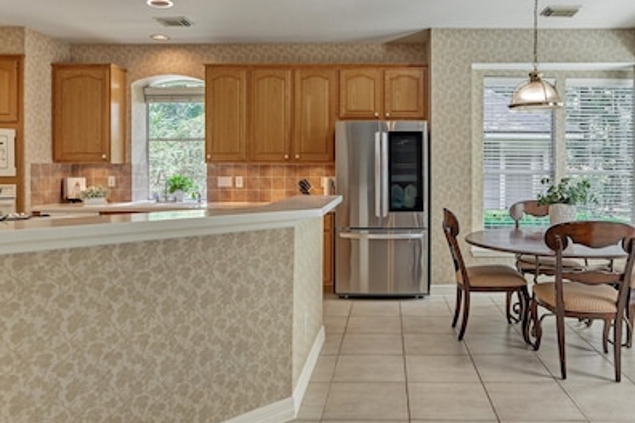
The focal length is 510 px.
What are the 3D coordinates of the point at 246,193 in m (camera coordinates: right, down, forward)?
(-0.74, -0.22, 5.64)

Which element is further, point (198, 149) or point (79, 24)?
point (198, 149)

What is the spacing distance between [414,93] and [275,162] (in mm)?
1577

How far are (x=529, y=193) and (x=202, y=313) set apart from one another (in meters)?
3.85

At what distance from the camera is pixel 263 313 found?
7.98 ft

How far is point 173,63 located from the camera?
555 cm

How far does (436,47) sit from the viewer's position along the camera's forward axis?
4639 mm

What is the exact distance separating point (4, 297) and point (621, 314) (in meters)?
2.90

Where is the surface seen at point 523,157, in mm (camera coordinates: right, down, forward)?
(2123, -551, 4960)

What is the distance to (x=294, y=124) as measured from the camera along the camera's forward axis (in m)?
5.14

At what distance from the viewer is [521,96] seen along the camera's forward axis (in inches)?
127

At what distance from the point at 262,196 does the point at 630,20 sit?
4.00m

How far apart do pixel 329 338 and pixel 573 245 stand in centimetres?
180

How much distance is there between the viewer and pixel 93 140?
17.8 ft

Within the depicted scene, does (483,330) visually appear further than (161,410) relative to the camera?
Yes

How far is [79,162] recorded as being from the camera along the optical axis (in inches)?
218

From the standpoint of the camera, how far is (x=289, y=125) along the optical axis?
5.15 metres

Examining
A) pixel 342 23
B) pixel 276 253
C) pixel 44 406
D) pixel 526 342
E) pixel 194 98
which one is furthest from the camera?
pixel 194 98

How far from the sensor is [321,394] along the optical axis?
2823mm

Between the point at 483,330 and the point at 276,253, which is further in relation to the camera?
the point at 483,330

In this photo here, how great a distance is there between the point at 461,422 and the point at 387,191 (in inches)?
101

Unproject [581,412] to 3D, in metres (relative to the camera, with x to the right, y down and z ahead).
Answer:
(1.31, 1.00, 2.47)

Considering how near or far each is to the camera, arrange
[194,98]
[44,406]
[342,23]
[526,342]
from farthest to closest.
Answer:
1. [194,98]
2. [342,23]
3. [526,342]
4. [44,406]
